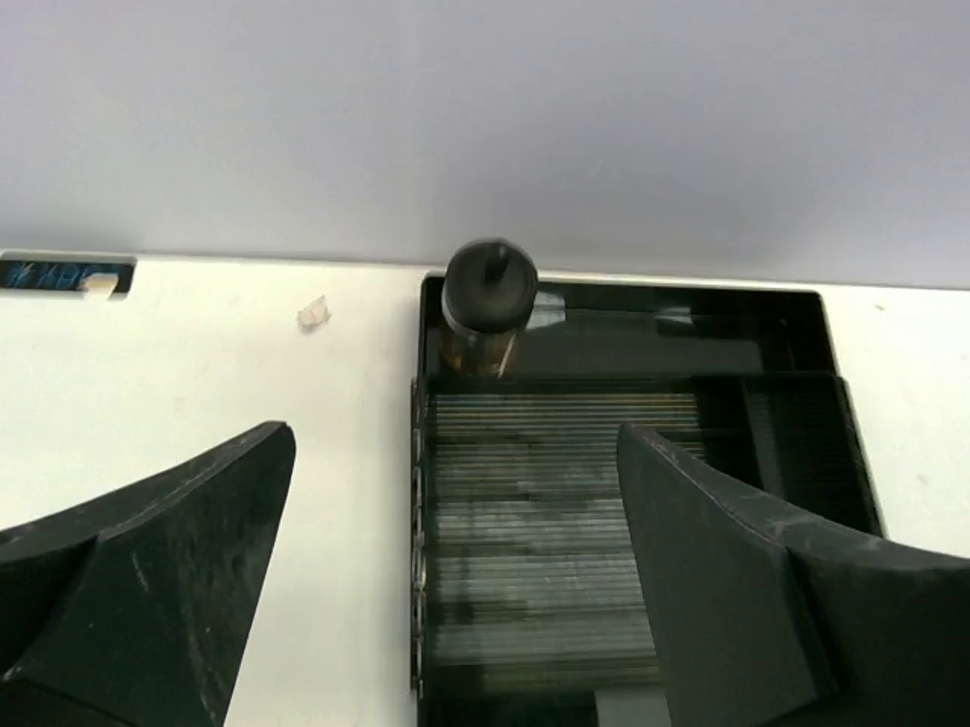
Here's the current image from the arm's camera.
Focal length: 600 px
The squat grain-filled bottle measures 6.0 centimetres across.
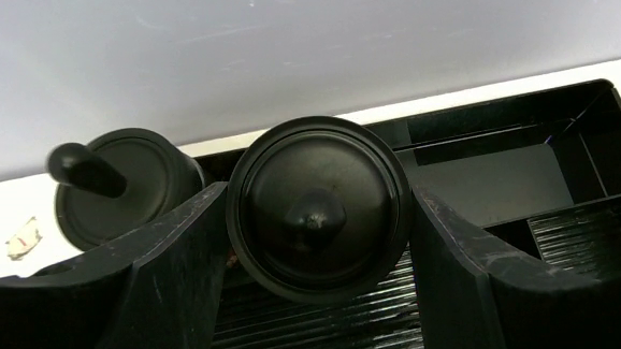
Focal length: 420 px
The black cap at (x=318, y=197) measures 5.9 centimetres across.
